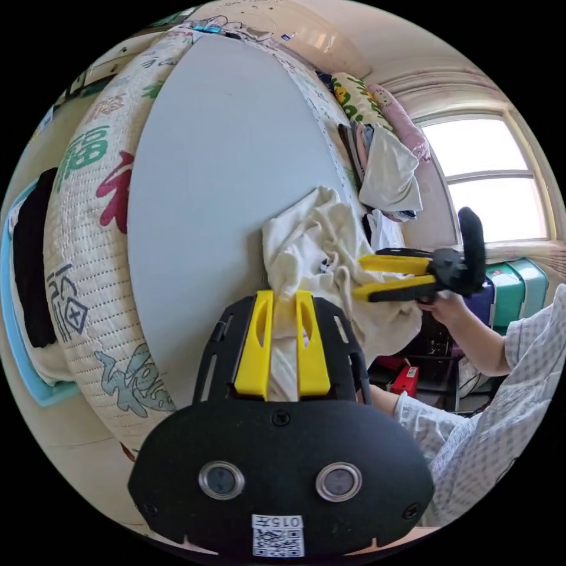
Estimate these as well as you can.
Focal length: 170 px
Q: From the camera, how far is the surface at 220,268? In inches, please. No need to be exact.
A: It's about 6 inches away.
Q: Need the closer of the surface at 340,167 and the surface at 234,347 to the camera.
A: It's the surface at 234,347.
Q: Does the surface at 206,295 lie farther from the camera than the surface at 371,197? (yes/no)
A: No.
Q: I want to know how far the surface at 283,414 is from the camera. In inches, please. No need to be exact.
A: I'd say 2 inches.
